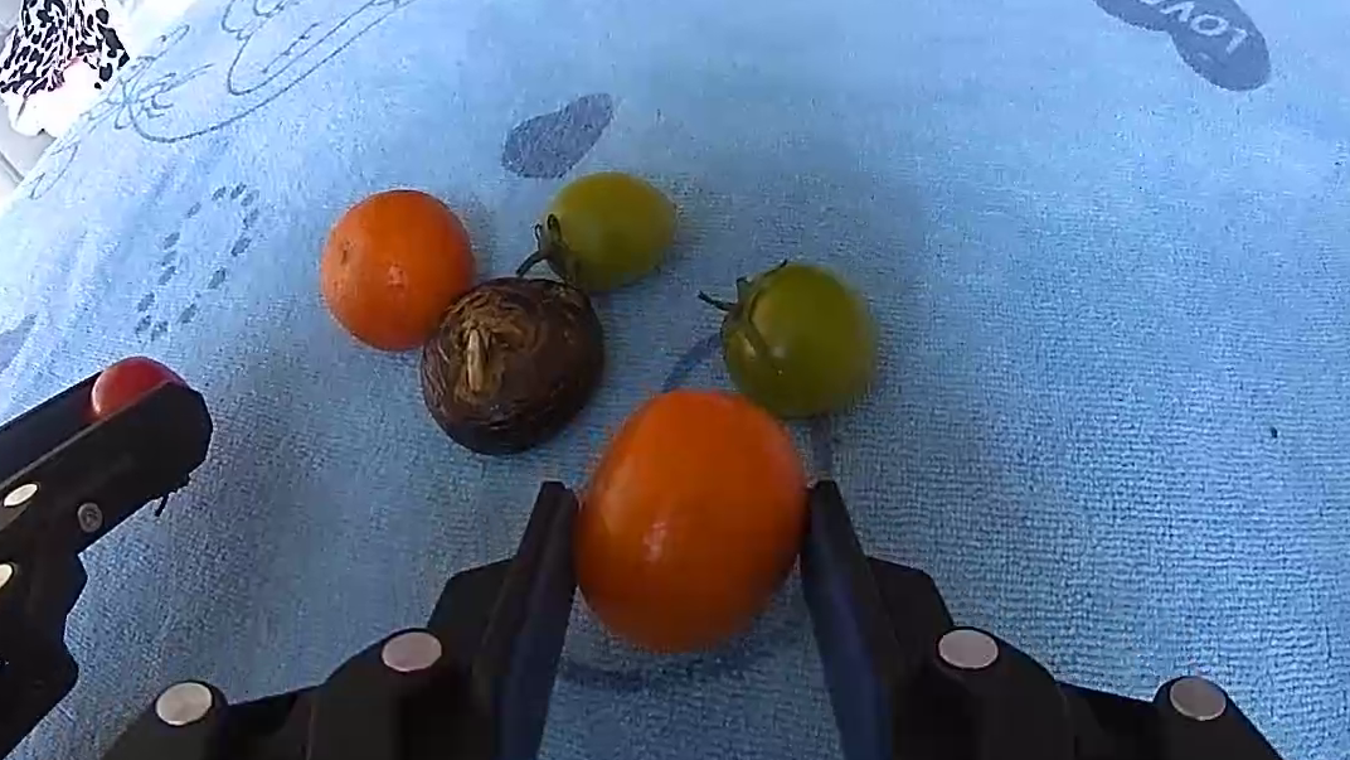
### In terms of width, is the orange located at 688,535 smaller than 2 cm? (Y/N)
N

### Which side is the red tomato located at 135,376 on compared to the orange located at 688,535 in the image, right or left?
left

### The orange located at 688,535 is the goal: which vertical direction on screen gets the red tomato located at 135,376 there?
down

